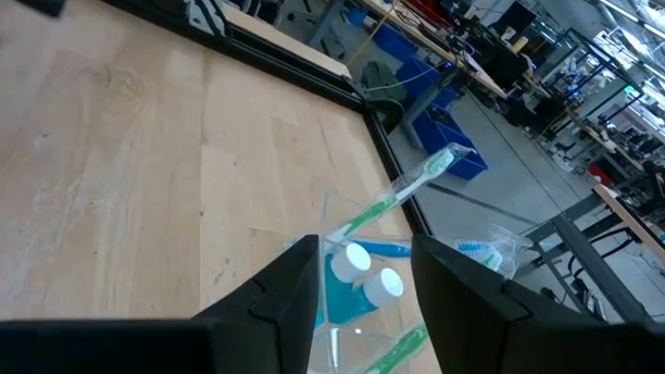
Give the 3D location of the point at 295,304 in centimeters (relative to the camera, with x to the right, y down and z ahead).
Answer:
(-0.7, 2.3, 6.9)

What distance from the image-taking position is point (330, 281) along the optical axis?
0.827ft

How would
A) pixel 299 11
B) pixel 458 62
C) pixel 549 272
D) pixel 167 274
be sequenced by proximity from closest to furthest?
pixel 167 274 < pixel 458 62 < pixel 549 272 < pixel 299 11

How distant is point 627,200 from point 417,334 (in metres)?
2.783

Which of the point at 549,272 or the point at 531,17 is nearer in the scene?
the point at 549,272

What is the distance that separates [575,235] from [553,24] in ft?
12.528

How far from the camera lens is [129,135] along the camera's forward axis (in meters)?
0.325

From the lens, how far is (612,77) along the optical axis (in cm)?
458.6

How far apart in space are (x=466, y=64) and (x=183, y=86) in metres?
2.520

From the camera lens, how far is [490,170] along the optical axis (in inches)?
144.74

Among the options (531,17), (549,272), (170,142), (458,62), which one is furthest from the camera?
(531,17)

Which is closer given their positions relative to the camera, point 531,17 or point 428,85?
point 428,85

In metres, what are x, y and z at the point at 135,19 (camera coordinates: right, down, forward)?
(-0.252, -0.215, 0.445)

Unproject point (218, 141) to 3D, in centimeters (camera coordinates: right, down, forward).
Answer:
(-12.6, -5.0, 39.0)

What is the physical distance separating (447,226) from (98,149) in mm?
2321

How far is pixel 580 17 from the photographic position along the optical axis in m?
4.773

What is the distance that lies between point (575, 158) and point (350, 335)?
18.974ft

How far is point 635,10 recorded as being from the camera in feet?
14.721

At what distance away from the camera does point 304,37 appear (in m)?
2.847

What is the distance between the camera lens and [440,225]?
7.685 feet

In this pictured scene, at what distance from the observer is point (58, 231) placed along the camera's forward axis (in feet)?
0.781

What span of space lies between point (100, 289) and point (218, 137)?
0.206 m

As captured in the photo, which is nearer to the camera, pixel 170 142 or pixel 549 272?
pixel 170 142
